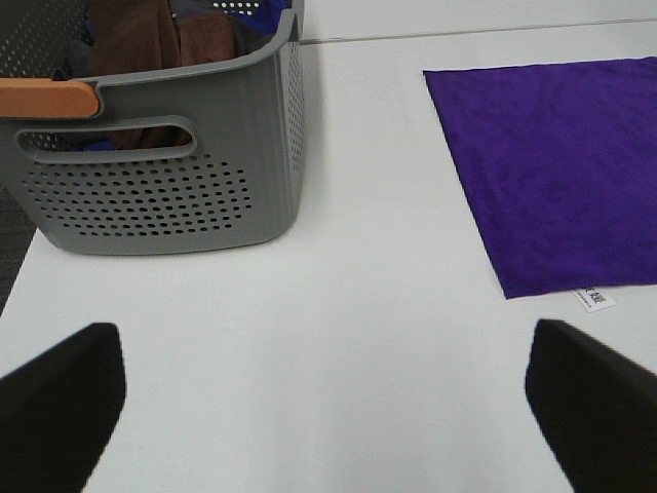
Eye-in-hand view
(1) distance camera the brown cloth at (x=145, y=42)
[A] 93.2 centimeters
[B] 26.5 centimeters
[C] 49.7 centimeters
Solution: C
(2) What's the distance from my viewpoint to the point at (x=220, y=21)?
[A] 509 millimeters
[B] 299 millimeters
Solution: A
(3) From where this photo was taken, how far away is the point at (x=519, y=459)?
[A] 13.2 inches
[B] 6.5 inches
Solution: A
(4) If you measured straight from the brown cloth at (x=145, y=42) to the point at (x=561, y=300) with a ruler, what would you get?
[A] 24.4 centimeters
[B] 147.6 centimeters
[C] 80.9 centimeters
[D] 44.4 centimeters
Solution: D
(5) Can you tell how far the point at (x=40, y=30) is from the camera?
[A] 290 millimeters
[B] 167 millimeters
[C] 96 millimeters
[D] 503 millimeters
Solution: D
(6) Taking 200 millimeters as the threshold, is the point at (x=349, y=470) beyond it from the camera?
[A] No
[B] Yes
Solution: B
